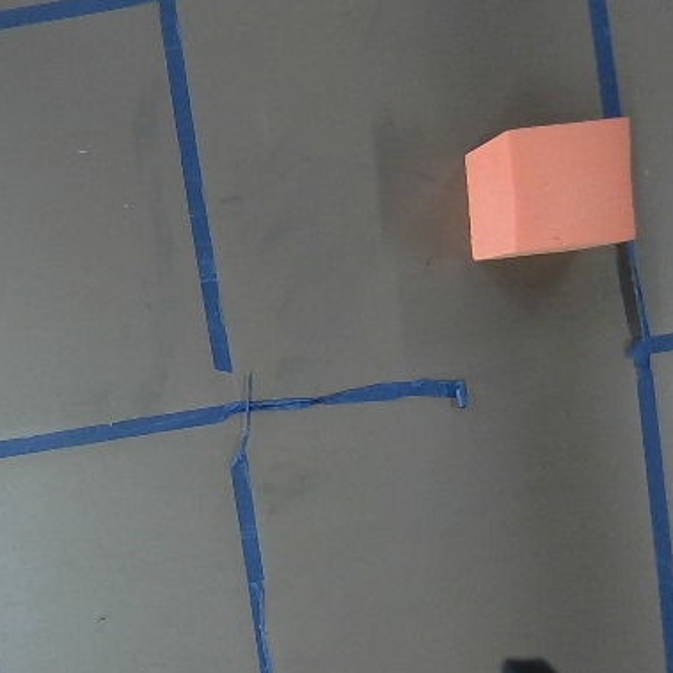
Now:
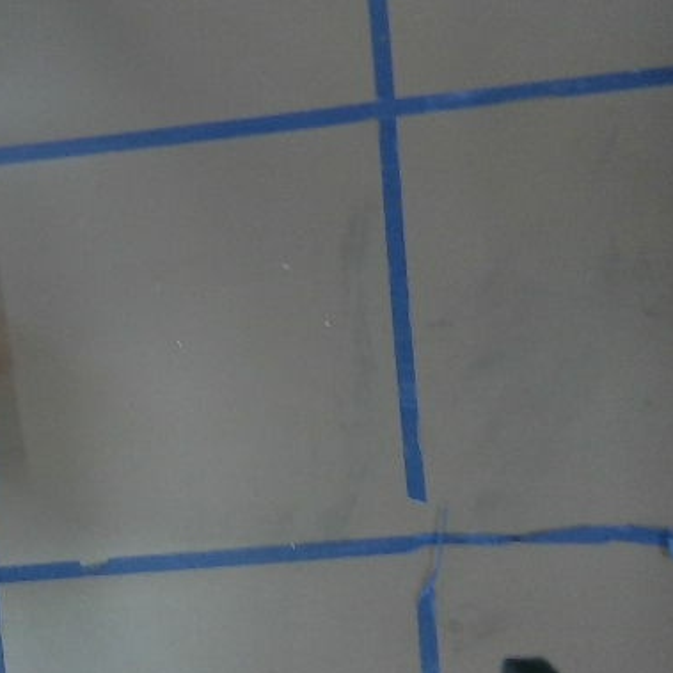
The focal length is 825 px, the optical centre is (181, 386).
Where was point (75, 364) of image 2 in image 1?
out of view
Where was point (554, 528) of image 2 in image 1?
[353, 387]
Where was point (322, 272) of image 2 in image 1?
[117, 156]
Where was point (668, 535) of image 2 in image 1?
[455, 386]
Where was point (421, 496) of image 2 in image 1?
[227, 367]
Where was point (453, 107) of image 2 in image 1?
out of view
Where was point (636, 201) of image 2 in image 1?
[407, 70]
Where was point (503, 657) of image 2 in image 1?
[314, 513]
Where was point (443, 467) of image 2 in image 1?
[245, 338]
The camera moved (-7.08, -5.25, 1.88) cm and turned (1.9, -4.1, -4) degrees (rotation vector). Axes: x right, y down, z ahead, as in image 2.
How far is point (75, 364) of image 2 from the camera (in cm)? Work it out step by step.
Match in image 1: out of view, so can't triangulate
Estimated depth ≈ 46.2 cm
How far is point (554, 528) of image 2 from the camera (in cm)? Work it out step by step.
Match in image 1: (353, 387)
Lens distortion: small
Corrected for the turn = (353, 387) rotated by (-1.9, 4.1, 4) degrees = (414, 429)
Shift in x = 414 - 554 = -140 px
Pixels from centre = 414 - 181 = 233 px
Depth = (focal length × move right - pixels from centre × move ahead) / shift = (825 × (-7.08) - 233 × 1.88) / (-140) = (-5841 - 438.04) / (-140) = -6279.04 / (-140) = 44.9 cm
